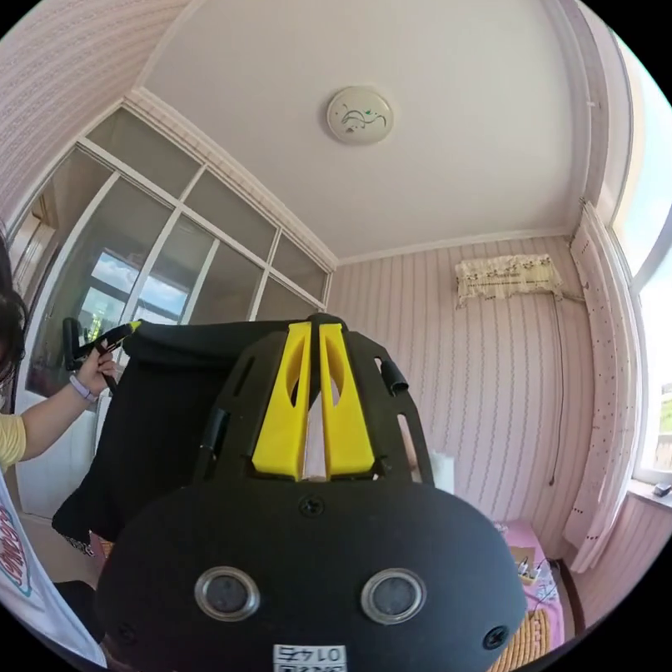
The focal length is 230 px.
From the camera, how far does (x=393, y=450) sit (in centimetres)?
6.4

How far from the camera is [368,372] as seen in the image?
87mm

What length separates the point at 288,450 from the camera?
0.063 meters

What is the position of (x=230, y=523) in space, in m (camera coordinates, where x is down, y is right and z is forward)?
(0.043, -0.022, 0.039)

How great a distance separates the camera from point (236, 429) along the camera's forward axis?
0.214ft

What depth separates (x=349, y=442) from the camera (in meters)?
0.066

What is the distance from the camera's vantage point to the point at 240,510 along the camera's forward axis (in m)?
0.042

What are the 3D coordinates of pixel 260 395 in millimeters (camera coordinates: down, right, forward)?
(21, -26, 76)

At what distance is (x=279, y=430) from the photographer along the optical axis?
0.068m

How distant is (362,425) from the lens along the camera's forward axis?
7.1cm

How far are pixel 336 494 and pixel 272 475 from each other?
0.020m

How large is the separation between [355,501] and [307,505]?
0.037ft

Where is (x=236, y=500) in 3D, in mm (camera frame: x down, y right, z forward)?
(39, -22, 44)

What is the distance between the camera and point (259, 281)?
1.922 metres

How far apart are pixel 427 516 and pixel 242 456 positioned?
0.051 m

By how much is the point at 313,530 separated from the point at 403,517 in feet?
0.067

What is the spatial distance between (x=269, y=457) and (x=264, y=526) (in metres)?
0.022

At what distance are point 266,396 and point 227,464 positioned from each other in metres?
0.026
